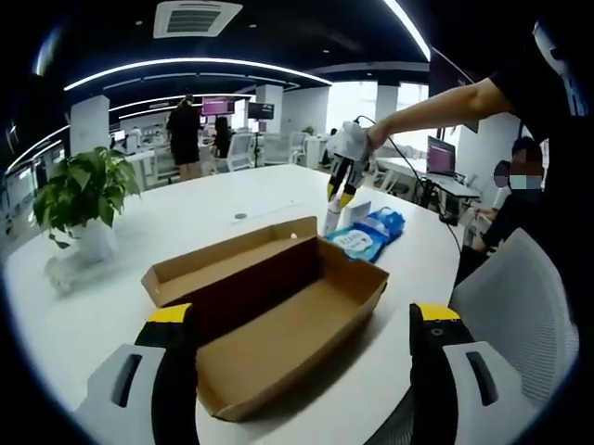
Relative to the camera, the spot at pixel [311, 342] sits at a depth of 25cm.
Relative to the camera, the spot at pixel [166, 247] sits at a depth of 41cm.
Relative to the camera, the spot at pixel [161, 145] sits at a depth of 226cm.
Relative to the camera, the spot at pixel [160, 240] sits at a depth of 44cm.
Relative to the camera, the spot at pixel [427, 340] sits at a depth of 6cm.
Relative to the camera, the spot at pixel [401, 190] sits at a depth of 247cm.
